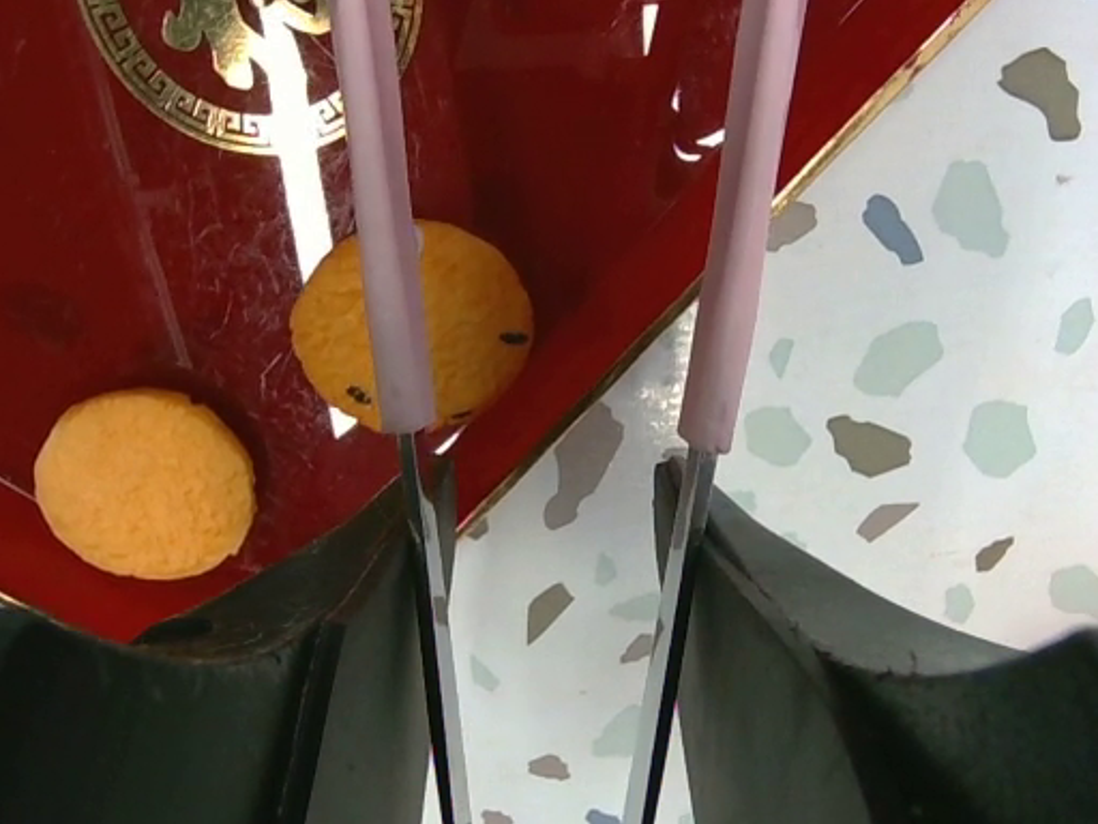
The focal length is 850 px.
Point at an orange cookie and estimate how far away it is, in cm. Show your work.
Position in the image: (142, 475)
Edges: (35, 483), (254, 483)
Apparent size = 254 − 35 = 219 px
Physical size ≈ 4.2 cm
Depth = focal length × physical size ÷ apparent size = 850 × 4.2 ÷ 219 = 16.3 cm
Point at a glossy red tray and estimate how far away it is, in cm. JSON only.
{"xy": [88, 207], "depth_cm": 14.6}
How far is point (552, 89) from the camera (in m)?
0.142
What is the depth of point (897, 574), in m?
0.190
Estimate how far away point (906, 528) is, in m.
0.184
